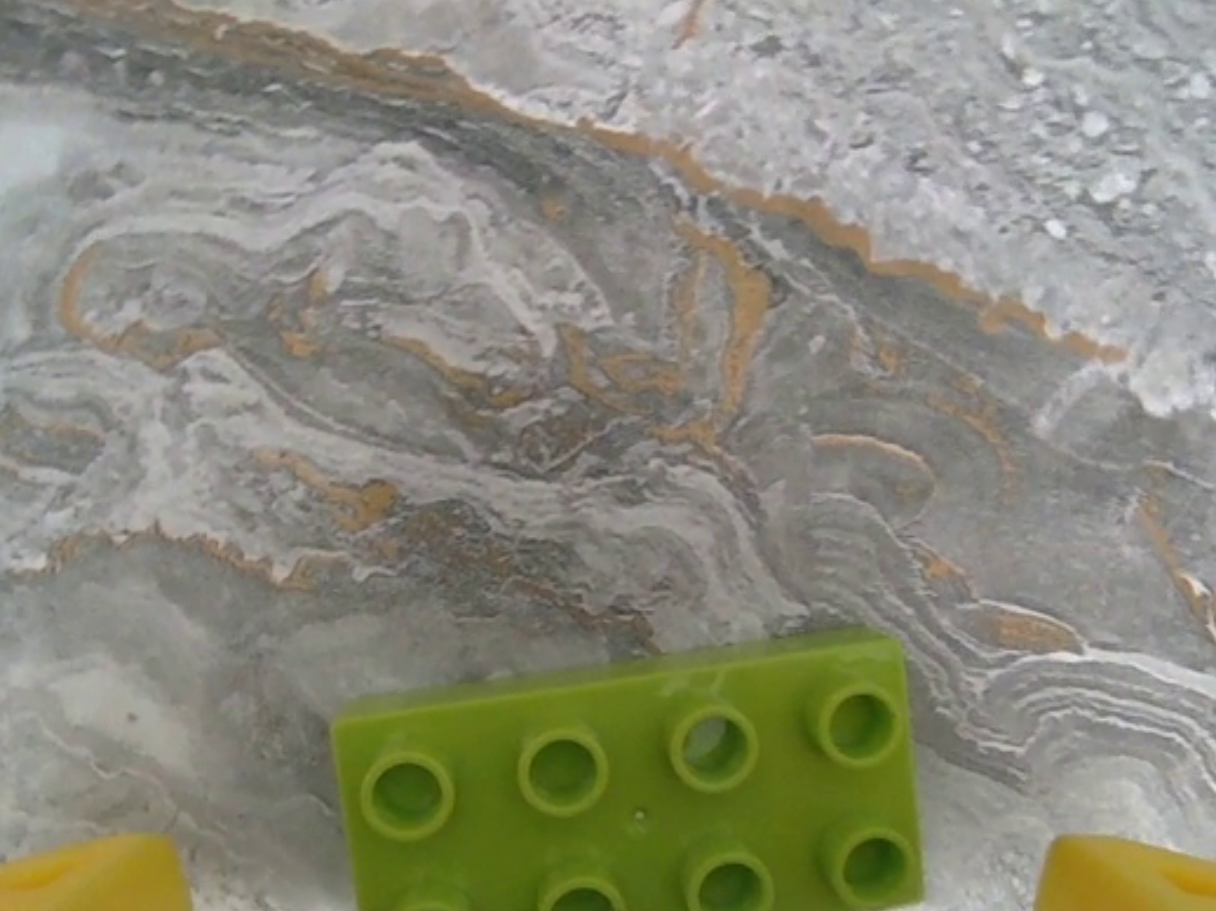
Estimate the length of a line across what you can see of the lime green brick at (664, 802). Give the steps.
True size ≈ 6.1 cm
Edges: (352, 851), (911, 765)
Apparent size = √((911 - 352)² + (851 - 765)²) = 566 px
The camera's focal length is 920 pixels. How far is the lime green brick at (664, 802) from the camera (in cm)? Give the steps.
Depth = focal length · true size / apparent size = 920 · 6.1 / 566 = 9.9 cm
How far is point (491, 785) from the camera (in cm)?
9.7
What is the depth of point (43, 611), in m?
0.10
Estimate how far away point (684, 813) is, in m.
0.10
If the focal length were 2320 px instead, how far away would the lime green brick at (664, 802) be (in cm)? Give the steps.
Depth = focal length · true size / apparent size = 2320 · 6.1 / 566 = 25.0 cm
